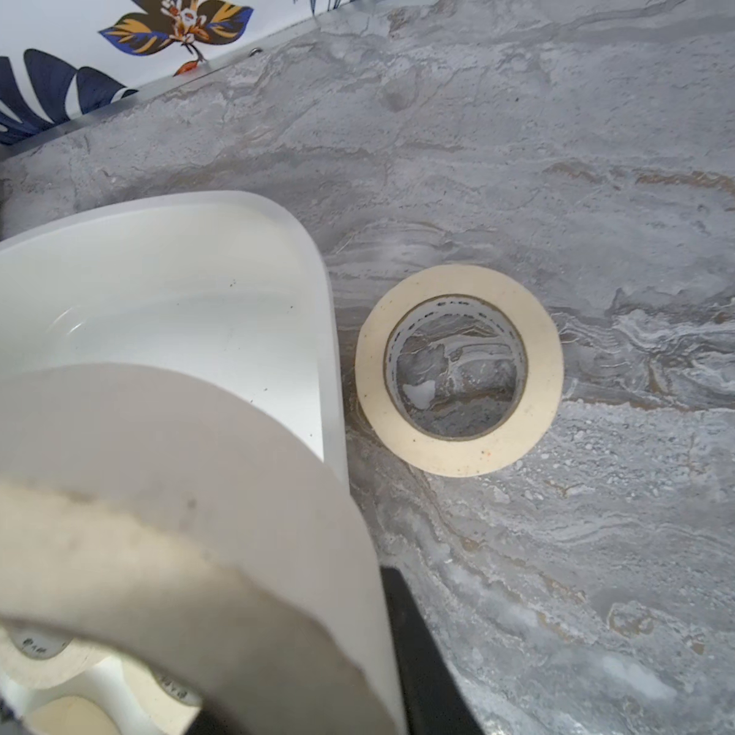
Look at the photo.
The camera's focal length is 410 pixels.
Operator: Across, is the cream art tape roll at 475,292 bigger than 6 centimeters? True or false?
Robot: true
